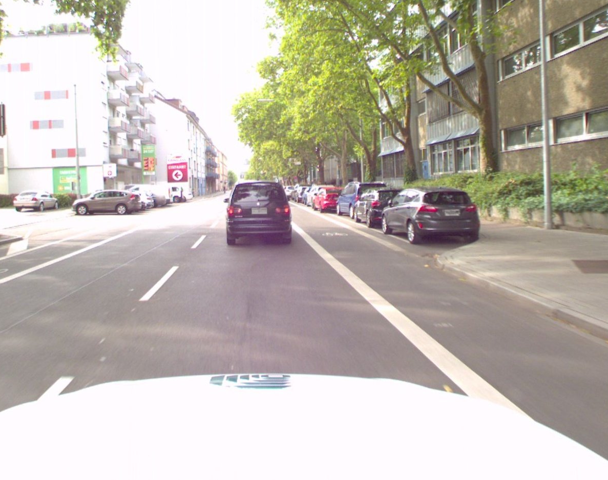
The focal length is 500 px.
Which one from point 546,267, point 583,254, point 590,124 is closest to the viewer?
point 546,267

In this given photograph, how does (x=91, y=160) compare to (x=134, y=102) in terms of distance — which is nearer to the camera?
(x=91, y=160)

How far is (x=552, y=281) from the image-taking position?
761cm

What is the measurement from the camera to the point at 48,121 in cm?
4443

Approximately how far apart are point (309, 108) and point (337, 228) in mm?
13401

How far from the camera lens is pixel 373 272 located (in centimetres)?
921

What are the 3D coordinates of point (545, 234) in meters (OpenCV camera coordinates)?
(5.80, -0.22, 13.07)

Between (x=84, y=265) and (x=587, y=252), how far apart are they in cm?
988

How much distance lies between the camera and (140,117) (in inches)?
2437

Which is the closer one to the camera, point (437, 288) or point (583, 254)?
point (437, 288)

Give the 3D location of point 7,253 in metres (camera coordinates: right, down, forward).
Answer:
(-8.41, 0.37, 13.21)

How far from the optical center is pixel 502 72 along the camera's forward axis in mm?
27535

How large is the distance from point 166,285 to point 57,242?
967 centimetres

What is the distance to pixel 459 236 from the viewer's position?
13.1 meters

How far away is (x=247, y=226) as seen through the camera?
12.3 meters

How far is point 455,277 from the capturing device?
8769 mm

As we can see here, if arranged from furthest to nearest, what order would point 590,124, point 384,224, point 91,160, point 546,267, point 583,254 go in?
point 91,160, point 590,124, point 384,224, point 583,254, point 546,267

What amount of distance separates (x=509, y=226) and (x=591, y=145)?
8.54 metres

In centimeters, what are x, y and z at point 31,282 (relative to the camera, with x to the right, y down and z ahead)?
(-491, 76, 848)

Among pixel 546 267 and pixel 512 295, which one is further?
pixel 546 267

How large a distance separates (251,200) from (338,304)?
19.8ft

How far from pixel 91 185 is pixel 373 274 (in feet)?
141

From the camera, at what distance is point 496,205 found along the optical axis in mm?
17570
